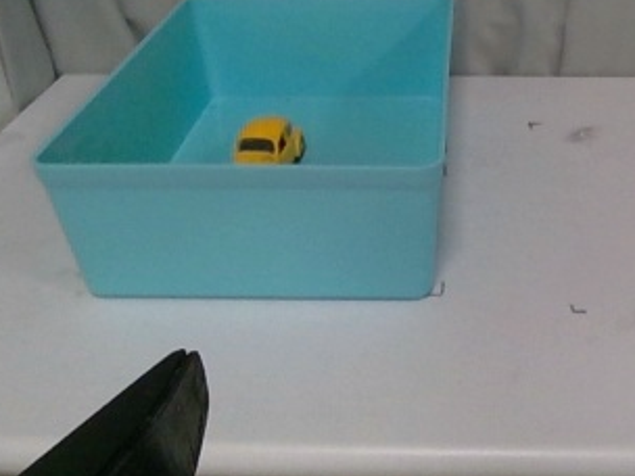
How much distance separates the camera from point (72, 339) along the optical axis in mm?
529

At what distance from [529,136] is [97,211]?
36.8cm

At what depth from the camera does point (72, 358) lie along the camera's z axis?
0.514 meters

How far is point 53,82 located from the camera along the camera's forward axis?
83.8cm

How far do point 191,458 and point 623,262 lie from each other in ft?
1.589

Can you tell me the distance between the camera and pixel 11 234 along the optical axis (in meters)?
0.629

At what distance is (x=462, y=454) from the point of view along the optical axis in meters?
0.422

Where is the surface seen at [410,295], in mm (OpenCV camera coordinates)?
(59, 36, 522)

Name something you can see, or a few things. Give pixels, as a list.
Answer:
- bin (255,234)

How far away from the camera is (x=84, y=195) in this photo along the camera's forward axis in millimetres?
507

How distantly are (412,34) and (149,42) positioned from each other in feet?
0.725

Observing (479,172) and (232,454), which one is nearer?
(232,454)

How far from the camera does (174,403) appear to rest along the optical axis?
97 millimetres

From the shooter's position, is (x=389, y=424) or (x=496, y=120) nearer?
(x=389, y=424)

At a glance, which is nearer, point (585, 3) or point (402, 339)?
point (402, 339)

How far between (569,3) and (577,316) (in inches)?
12.65

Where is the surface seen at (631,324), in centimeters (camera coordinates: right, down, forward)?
(18.9, 5.3, 48.5)

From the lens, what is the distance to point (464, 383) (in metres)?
0.463
